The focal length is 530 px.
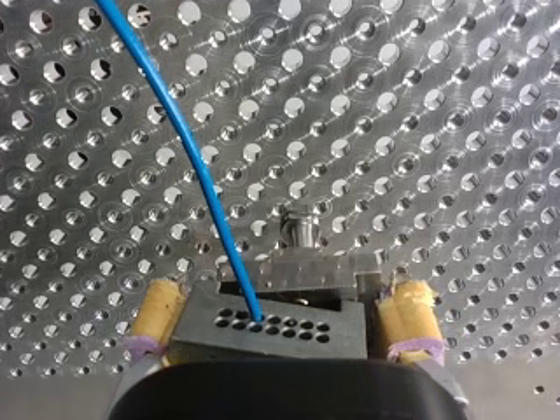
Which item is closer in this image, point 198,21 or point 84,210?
point 198,21

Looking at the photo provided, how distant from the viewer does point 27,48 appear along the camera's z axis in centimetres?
22.9

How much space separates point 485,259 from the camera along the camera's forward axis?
276 mm

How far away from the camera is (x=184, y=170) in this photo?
25.6cm

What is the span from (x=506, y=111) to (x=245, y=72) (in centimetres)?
11.8

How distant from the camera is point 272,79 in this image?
0.233m

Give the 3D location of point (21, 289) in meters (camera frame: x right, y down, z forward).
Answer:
(-0.143, 0.044, 0.292)

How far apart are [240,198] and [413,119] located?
0.090m

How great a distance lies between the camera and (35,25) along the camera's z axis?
0.738 feet

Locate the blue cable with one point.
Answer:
(198, 167)

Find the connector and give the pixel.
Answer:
[272,331]

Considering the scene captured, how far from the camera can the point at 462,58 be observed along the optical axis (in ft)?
0.746

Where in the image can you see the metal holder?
(307, 270)

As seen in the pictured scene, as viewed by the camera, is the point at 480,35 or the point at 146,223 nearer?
the point at 480,35

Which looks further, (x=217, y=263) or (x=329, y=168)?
(x=217, y=263)

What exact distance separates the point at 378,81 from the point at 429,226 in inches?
3.16

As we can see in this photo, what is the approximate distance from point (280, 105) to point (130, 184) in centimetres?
8.4

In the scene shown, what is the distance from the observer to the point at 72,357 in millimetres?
314

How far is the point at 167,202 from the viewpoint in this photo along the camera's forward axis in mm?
264

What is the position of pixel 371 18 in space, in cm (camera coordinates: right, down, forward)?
(3.8, -7.9, 22.0)
